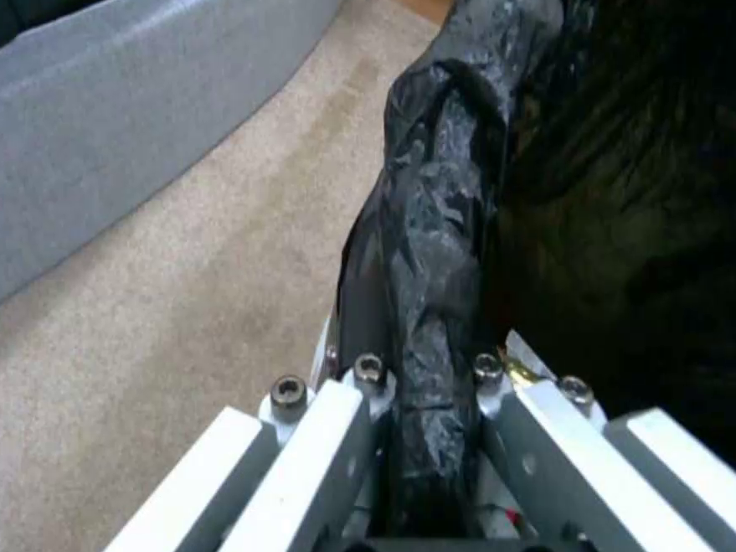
Estimate the true distance between the spot at pixel 277,353 and the spot at pixel 95,125. In centimeters, please. Answer in a sentence.
The segment joining the spot at pixel 277,353 and the spot at pixel 95,125 has a length of 27 cm.
What's the range from the camera to the spot at pixel 275,68? In centimeters, please. Answer in a sentence.
The spot at pixel 275,68 lies at roughly 64 cm from the camera.
Depth check: is the spot at pixel 95,125 in front of the spot at pixel 184,213 from the camera's point of view? (Y/N)
Y
Which is farther out, the spot at pixel 527,0 or the spot at pixel 277,353? Answer in a sentence.
Ranking the spot at pixel 527,0 and the spot at pixel 277,353 by depth, the farther comes out as the spot at pixel 277,353.
distance the spot at pixel 15,359 and the spot at pixel 275,68
In centimeters, please. Answer in a sentence.
Measured point to point, the spot at pixel 15,359 and the spot at pixel 275,68 are 45 cm apart.
